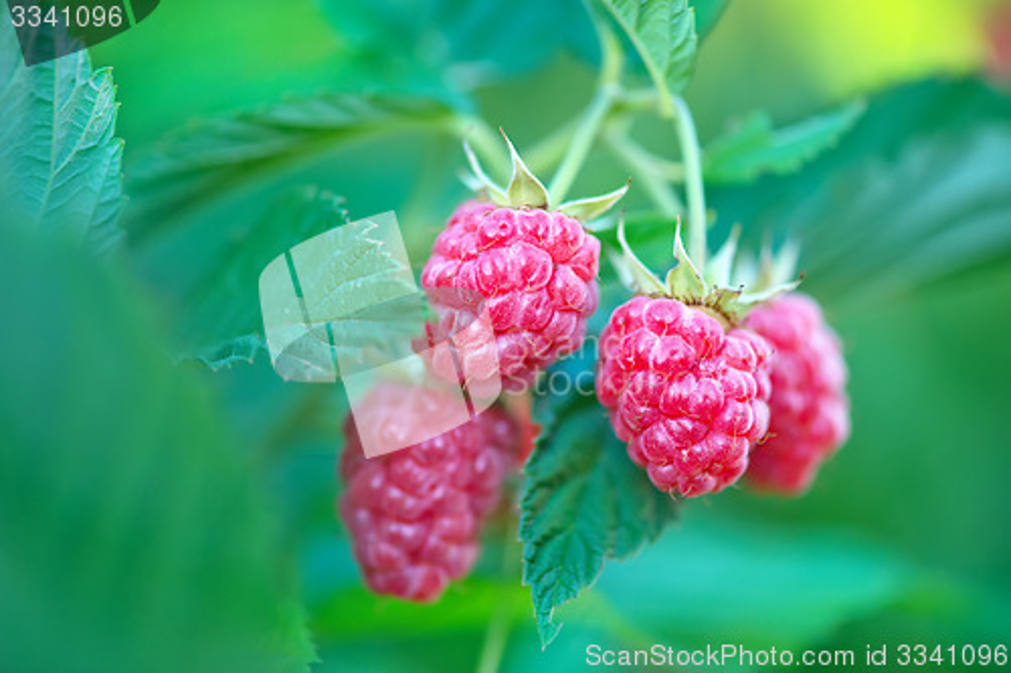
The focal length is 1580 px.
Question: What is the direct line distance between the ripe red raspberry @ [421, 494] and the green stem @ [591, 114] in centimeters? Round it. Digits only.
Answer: 5

